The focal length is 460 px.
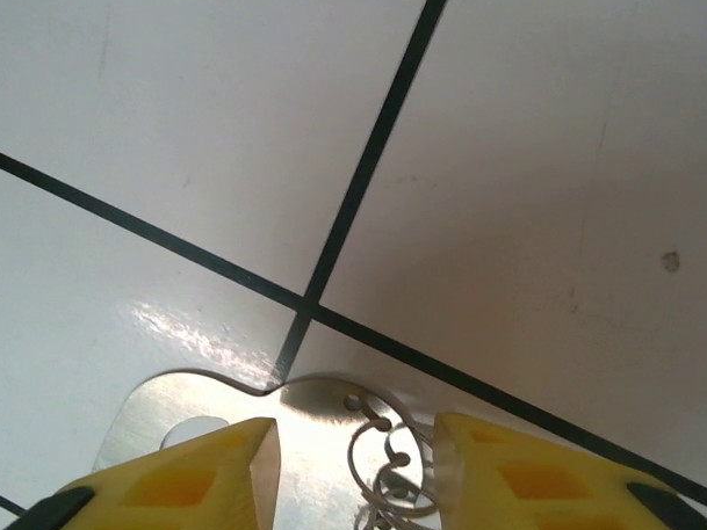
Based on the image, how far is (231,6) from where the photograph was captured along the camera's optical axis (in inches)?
3.75

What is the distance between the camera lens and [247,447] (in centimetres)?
7.5

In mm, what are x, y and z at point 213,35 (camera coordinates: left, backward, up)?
(30, -97, 49)

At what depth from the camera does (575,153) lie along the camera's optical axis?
0.089 metres

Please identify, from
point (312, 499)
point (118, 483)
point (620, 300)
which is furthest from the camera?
point (312, 499)

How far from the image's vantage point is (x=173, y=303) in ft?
0.366

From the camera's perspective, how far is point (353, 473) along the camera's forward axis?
11.2cm

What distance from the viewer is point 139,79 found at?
10.2 centimetres

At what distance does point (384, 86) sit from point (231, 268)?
53 mm

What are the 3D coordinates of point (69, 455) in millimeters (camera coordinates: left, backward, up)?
(81, -128, -55)

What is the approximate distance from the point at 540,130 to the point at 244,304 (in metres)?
0.074

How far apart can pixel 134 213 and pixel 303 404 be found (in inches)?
2.42

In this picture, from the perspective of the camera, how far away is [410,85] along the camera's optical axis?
0.092 meters

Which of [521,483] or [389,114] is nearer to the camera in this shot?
[521,483]

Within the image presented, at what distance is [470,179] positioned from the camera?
0.094 metres

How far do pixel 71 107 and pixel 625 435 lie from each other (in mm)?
145

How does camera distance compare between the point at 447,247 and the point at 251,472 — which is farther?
the point at 447,247
